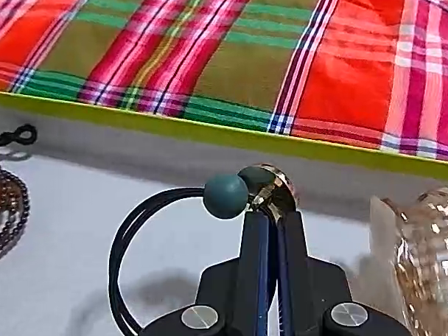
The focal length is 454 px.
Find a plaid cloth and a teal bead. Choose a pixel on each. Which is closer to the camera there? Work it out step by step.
Plaid cloth: at (418, 61), depth ≈ 22.8 cm
Teal bead: at (225, 195), depth ≈ 12.3 cm
Compare the depths: 12.3 < 22.8
Closer: teal bead
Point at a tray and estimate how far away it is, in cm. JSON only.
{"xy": [153, 124], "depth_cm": 17.9}
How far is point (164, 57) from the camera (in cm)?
24.6
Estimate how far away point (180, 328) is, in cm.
7.5
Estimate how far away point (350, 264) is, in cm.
16.2
